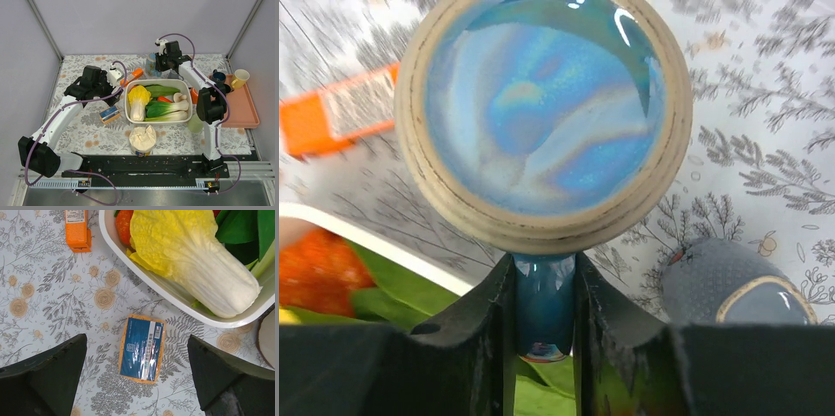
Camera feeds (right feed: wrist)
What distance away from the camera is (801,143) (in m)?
0.26

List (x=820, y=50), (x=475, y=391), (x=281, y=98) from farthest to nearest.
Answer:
(x=281, y=98) → (x=820, y=50) → (x=475, y=391)

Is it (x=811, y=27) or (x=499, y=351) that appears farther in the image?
(x=811, y=27)

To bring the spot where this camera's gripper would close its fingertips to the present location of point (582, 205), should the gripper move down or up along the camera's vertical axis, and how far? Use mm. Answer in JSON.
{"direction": "up", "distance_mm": 21}

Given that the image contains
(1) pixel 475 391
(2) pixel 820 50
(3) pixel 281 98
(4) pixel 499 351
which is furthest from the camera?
(3) pixel 281 98

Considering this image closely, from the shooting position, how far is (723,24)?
266mm

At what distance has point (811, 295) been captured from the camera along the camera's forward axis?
26.1 cm

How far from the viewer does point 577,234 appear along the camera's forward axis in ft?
0.32

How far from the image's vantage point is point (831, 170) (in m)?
0.26

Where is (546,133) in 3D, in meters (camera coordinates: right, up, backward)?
(-0.003, 0.020, -0.101)

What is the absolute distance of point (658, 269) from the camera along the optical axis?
0.27 m

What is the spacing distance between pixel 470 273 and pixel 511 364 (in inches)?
6.80

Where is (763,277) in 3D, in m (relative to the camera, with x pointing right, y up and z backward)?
(0.098, -0.033, -0.180)

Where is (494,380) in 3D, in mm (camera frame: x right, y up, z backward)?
(-14, -39, -83)

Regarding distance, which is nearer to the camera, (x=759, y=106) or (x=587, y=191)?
(x=587, y=191)

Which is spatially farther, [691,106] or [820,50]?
[820,50]

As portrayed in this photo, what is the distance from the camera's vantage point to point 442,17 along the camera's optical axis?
10.2 cm

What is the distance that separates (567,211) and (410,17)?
0.26 m

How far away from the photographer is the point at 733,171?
0.27m

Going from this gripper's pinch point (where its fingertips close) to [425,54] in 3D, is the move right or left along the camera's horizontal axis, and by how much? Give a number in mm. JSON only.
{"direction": "left", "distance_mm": 31}

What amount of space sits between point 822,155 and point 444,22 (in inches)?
10.48

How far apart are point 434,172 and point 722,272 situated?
160 millimetres

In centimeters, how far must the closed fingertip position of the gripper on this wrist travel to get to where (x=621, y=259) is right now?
13.3

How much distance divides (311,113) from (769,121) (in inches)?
12.56

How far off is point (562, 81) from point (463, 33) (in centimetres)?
3.0

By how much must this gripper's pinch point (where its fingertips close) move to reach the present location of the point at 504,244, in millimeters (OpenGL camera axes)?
(-9, 10, 50)

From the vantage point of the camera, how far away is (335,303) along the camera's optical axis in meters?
0.22
